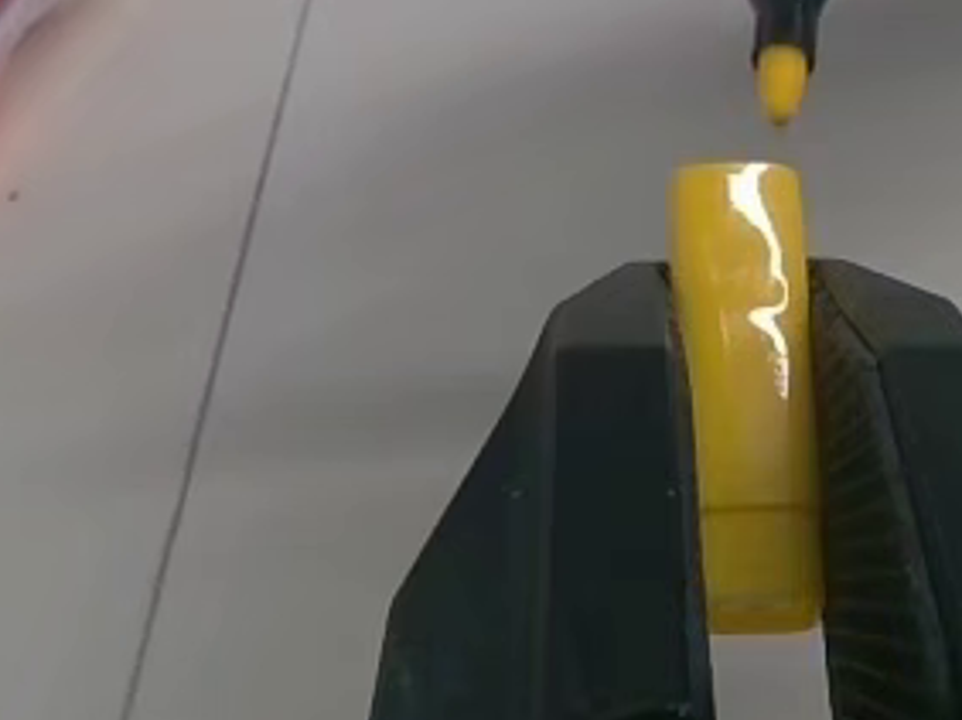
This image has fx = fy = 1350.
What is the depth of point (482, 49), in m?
0.311
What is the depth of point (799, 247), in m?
0.096
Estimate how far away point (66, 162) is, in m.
0.335
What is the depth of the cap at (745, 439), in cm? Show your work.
True size ≈ 3.3 cm
Edges: (734, 161), (754, 631)
Size in the image = sqrt((754 - 734)^2 + (631 - 161)^2) = 470 px
Distance from the camera = focal length * true size / size in the image = 1350 * 3.3 / 470 = 9.5 cm
